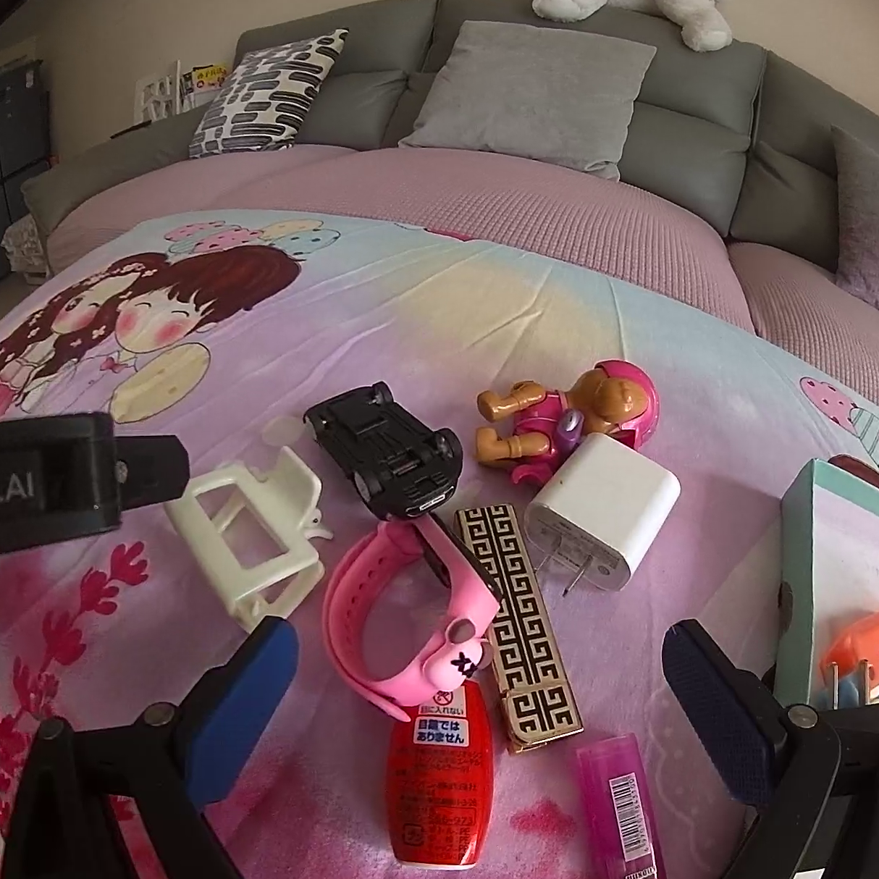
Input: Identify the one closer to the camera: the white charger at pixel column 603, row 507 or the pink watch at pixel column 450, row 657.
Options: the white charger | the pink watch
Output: the pink watch
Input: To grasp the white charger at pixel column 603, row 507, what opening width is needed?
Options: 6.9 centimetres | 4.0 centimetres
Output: 4.0 centimetres
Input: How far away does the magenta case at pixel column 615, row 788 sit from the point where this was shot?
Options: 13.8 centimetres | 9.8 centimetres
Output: 9.8 centimetres
